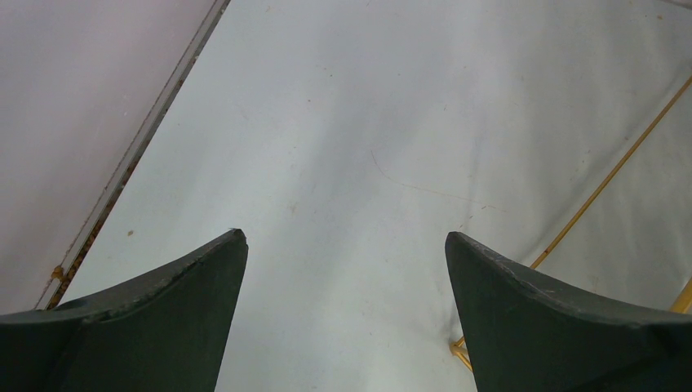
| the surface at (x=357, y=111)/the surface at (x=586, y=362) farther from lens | The surface at (x=357, y=111). |
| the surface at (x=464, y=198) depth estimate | 38.4 cm. |
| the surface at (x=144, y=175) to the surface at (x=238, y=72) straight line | 15.6 cm. |
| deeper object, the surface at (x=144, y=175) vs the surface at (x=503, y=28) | The surface at (x=503, y=28). |
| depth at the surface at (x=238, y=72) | 40.8 cm. |
